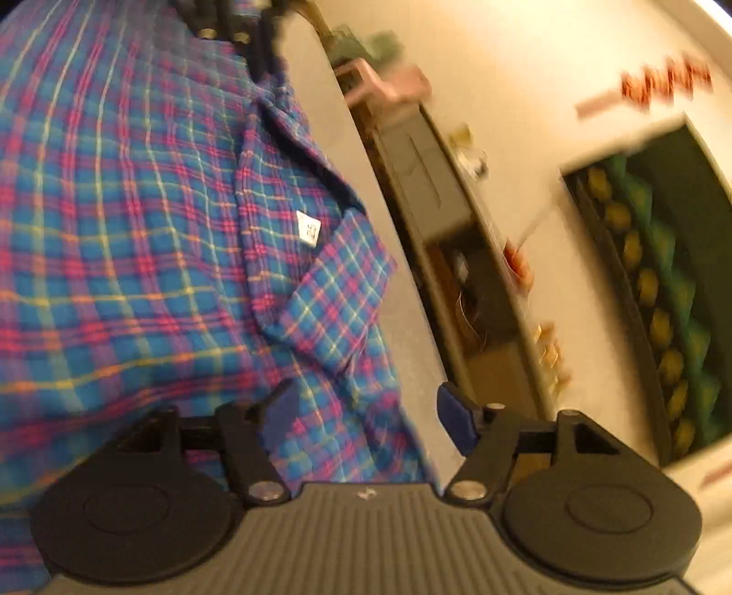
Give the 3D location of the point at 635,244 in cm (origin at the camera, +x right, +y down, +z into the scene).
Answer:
(107.1, -26.5, 103.3)

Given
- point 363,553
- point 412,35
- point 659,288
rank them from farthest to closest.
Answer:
point 412,35, point 659,288, point 363,553

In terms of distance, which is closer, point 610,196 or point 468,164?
point 610,196

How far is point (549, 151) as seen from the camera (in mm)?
1302

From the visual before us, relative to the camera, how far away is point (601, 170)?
1.094 metres

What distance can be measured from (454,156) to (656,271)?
38.00 inches

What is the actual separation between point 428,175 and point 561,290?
2.449 feet

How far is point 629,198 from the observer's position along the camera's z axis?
1033 mm

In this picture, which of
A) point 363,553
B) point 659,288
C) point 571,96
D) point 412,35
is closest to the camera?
point 363,553

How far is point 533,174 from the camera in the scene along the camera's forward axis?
135.5cm

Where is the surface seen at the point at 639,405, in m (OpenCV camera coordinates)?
(1.170, 0.404, 1.073)

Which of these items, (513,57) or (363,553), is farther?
(513,57)

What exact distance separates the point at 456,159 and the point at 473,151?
33.4 centimetres

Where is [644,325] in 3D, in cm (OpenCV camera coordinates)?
(109.7, 5.8, 101.9)

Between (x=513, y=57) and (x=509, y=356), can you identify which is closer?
(x=509, y=356)

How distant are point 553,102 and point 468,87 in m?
0.473

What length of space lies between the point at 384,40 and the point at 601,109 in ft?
4.613

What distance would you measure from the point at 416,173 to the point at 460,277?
464 mm

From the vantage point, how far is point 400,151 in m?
1.351

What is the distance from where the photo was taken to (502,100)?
1405mm

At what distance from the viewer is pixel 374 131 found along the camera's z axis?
56.28 inches

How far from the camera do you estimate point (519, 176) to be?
1.395 meters

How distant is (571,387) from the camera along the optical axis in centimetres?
126.2
